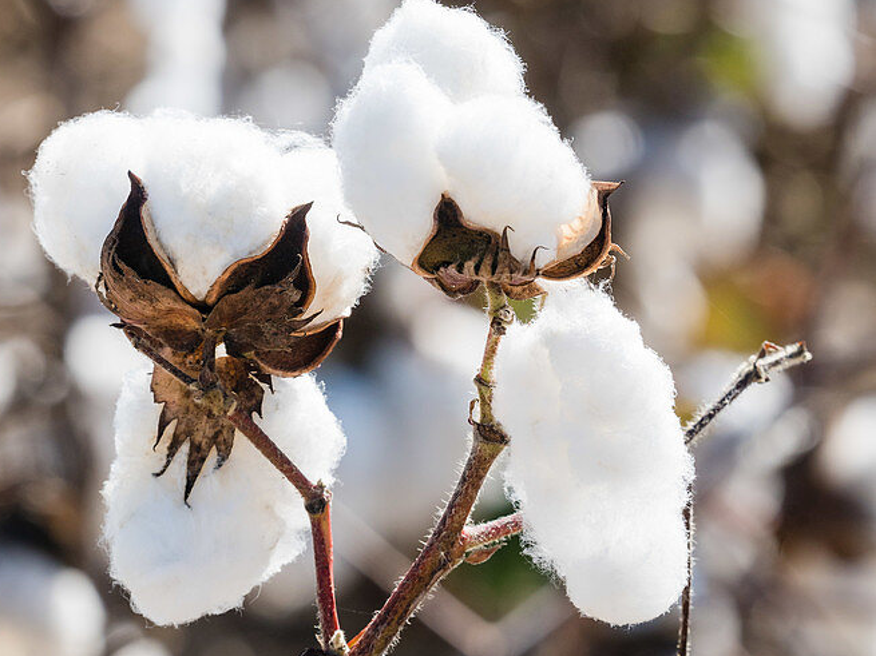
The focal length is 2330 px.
<question>Depth reading at point (561, 525) in centimetres? Use a full sentence.</question>
<answer>From where the picture was taken, point (561, 525) is about 34.7 centimetres away.</answer>
<question>please estimate depth for point (151, 177)
I need it in centimetres. Use a full sentence.</question>
<answer>The distance from the camera to point (151, 177) is 35.6 centimetres.</answer>
<question>What distance separates the dried brown bur at (211, 328) from the camera in centimetres? Use a full sentence.</question>
<answer>The dried brown bur at (211, 328) appears at a camera distance of 35.8 centimetres.</answer>
<question>Please report the distance between the lens and the white cotton lock at (595, 456). I need it in centimetres. Use a full sentence.</question>
<answer>From where the picture was taken, the white cotton lock at (595, 456) is about 34.2 centimetres away.</answer>
<question>Say how far the fluffy cotton tuft at (195, 195) is from the thin twig at (684, 625). I need it in centimetres. Use a full sentence.</question>
<answer>The estimated distance from the thin twig at (684, 625) to the fluffy cotton tuft at (195, 195) is 11.0 centimetres.</answer>
<question>the depth at the thin twig at (684, 625) in centimetres? Use a full sentence.</question>
<answer>Seen from the camera, the thin twig at (684, 625) lies at a depth of 39.0 centimetres.</answer>
<question>how far away is point (151, 177) from point (237, 553)
I need it in centimetres. Use a full sentence.</question>
<answer>The segment joining point (237, 553) and point (151, 177) has a length of 6.3 centimetres.</answer>
